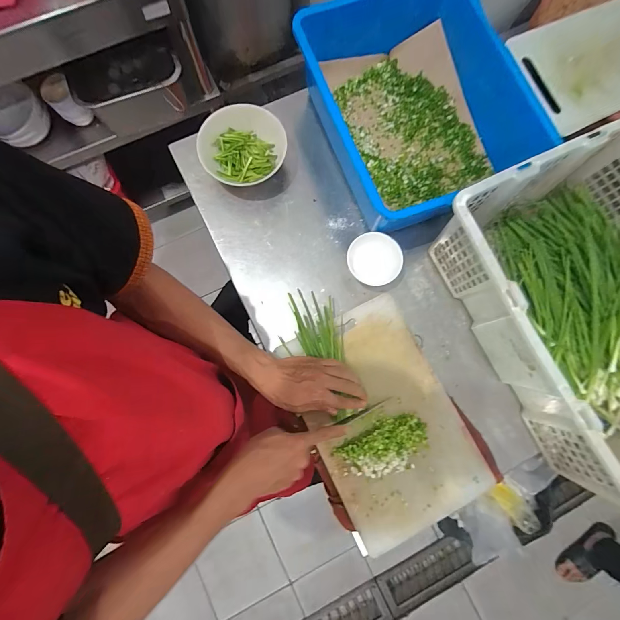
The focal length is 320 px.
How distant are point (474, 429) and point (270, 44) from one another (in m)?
1.269

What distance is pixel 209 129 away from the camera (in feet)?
1.906

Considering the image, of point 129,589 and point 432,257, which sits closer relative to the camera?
point 129,589

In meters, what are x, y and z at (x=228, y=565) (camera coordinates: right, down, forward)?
(-0.315, 0.990, 1.229)

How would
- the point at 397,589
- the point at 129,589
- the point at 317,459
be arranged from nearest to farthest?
the point at 129,589, the point at 317,459, the point at 397,589

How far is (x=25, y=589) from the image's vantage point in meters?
0.179

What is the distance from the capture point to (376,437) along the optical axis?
49.8 cm

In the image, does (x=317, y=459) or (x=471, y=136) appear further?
(x=471, y=136)

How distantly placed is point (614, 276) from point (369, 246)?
396 millimetres

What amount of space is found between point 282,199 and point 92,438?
48.7 centimetres

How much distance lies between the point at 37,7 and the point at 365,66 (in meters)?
0.703

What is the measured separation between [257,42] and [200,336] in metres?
1.084

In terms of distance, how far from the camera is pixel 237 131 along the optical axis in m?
0.581

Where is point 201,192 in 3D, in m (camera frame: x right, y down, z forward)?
(-0.205, -0.222, 0.601)

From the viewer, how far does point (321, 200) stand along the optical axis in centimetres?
60.0

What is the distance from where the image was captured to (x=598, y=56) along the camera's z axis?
57.7 cm

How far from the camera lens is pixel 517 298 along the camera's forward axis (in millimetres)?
399

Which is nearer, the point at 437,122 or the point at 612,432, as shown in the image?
the point at 612,432

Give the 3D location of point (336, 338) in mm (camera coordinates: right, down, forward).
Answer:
(45, 49, 543)

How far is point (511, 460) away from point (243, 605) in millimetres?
1247

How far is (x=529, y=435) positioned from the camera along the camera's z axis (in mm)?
527

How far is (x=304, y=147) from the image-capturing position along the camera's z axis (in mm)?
613

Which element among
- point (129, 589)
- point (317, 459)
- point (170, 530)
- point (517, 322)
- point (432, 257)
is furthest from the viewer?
point (432, 257)
